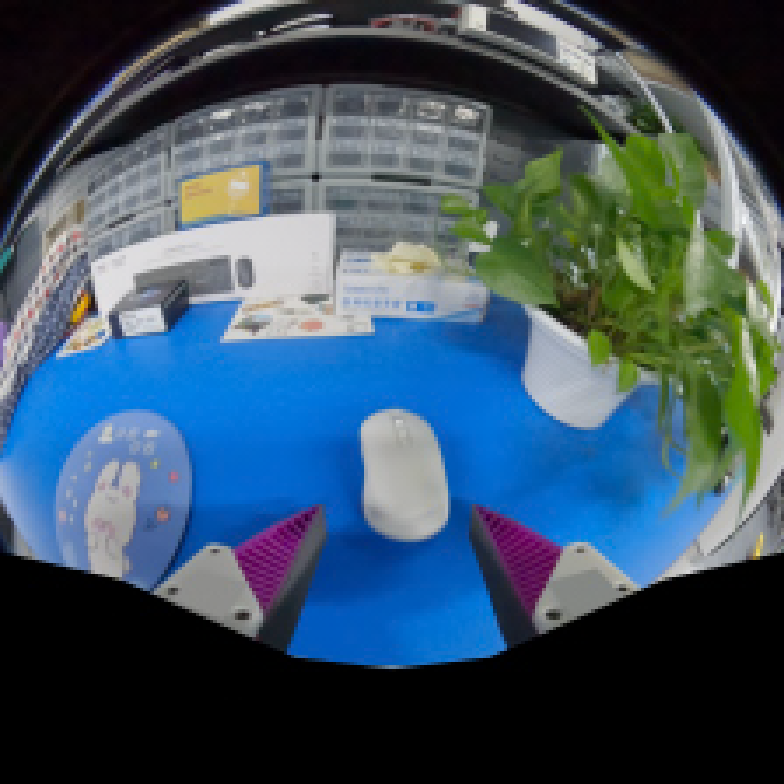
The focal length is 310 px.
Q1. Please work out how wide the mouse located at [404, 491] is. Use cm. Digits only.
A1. 5.5

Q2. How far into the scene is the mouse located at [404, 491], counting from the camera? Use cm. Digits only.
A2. 19.9

